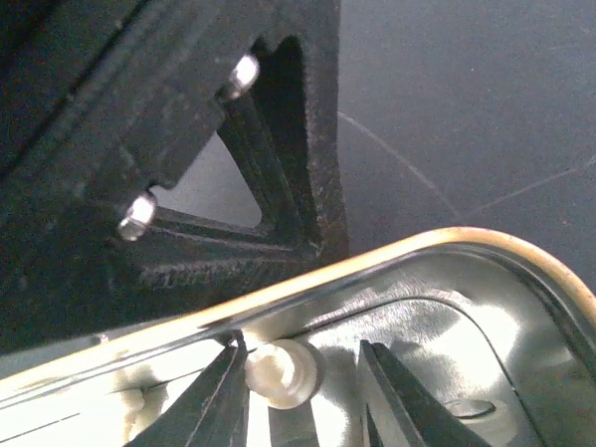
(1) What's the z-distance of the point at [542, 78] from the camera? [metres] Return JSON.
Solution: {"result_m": 0.141}
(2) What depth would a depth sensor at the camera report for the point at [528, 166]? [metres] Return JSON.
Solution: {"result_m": 0.128}
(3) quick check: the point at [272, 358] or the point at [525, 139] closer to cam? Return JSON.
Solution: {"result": "point at [272, 358]"}
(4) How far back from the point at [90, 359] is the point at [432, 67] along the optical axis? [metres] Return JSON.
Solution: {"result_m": 0.084}
